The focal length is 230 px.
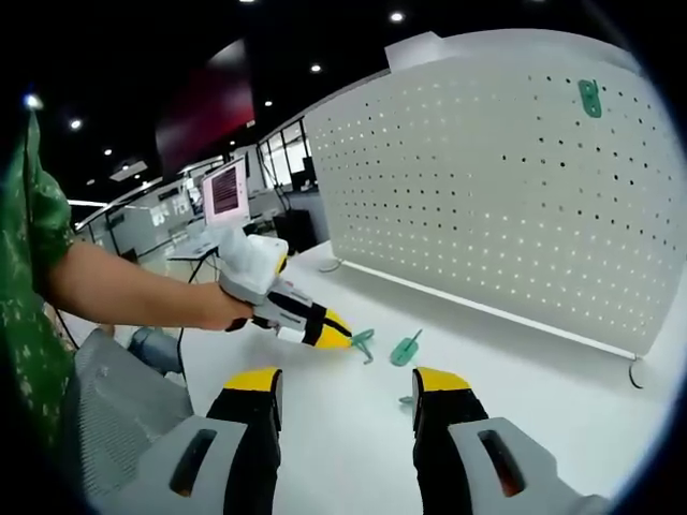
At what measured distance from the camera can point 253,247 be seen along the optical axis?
22.9 cm

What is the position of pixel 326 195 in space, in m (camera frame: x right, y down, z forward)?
(-0.046, -0.158, 0.495)

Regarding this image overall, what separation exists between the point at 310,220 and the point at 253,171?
4097 millimetres

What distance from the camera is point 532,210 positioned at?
20.0cm

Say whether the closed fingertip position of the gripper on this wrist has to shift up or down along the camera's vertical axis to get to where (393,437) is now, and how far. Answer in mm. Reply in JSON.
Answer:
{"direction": "down", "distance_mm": 119}

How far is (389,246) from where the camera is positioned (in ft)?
1.38

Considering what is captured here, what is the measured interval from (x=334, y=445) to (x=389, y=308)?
24.0 centimetres

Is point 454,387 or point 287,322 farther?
point 287,322

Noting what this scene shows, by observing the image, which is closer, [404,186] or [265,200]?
[404,186]

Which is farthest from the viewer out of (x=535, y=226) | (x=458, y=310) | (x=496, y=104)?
(x=458, y=310)

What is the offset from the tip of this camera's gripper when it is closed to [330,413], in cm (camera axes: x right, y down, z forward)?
(-3.1, 11.3, 9.1)

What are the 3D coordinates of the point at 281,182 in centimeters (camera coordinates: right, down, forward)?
(-171.7, -217.9, 551.8)

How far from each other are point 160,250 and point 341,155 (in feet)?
20.17

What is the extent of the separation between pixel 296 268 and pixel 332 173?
0.878 feet

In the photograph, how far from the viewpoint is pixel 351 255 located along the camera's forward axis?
523 millimetres

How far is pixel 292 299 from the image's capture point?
0.29 meters

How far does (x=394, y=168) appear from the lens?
33.3 cm

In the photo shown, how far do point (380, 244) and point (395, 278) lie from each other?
0.250 feet

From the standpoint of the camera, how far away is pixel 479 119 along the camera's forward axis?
0.20 meters

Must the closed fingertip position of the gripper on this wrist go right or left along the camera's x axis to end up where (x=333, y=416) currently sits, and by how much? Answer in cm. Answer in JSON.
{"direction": "left", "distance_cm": 2.7}

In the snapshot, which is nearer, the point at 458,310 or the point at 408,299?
the point at 458,310

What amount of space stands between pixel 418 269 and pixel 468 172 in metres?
0.20

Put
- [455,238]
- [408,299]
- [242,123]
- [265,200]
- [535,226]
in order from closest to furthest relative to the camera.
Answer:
[535,226]
[455,238]
[408,299]
[242,123]
[265,200]

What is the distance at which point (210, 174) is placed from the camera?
0.78 m

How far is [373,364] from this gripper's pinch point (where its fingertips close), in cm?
16.7

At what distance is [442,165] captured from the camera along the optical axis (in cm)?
27.1

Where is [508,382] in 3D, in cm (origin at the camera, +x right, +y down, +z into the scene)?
(19.0, 13.8, 19.1)
